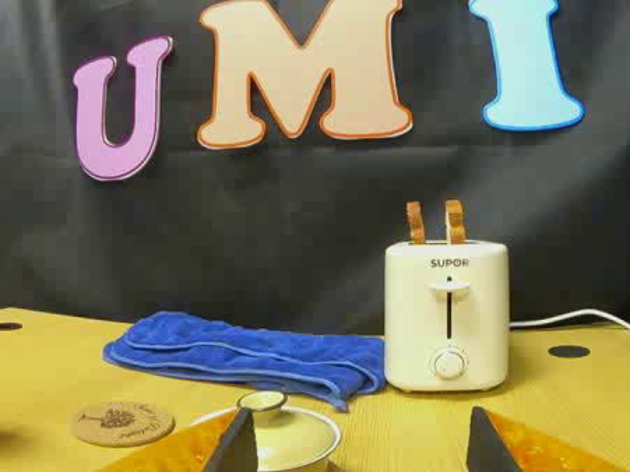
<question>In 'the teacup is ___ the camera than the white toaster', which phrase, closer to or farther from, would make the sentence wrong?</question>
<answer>farther from</answer>
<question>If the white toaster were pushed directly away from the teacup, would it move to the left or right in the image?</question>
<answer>right</answer>
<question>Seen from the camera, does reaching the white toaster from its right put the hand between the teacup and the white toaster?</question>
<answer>no</answer>
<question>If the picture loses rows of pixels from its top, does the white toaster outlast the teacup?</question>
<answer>no</answer>
